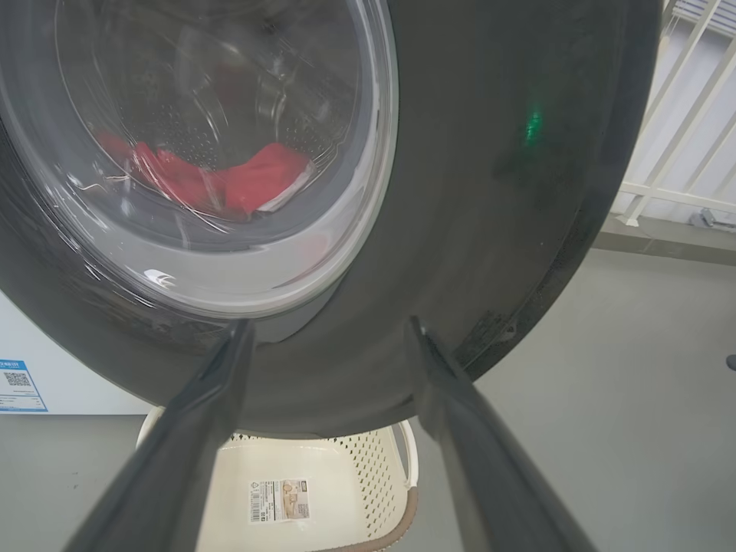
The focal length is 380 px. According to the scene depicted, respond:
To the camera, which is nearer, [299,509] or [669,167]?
[299,509]

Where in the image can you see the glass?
[252,184]

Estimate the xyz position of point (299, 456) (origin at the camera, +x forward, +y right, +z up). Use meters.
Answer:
(0.542, -0.102, -0.272)

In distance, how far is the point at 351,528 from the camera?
18.96 inches

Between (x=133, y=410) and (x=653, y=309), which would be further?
(x=653, y=309)

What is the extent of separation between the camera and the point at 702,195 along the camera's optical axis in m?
1.619

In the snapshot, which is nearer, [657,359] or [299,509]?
[299,509]

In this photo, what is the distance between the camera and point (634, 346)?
1.140m

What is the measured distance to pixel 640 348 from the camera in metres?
1.135

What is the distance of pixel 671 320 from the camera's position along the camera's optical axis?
1.323m

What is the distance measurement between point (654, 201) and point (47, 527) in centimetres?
203.9

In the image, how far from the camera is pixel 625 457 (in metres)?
0.773

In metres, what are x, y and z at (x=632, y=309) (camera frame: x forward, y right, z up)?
(1.296, 0.866, -0.111)

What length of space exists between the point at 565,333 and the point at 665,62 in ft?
3.199

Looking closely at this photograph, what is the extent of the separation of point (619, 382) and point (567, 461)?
370mm

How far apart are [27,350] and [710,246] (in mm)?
2186

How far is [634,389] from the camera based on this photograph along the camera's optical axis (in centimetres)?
96.8

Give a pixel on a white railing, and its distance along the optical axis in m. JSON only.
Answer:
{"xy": [719, 116], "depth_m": 1.411}

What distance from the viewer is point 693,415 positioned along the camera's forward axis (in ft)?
3.128
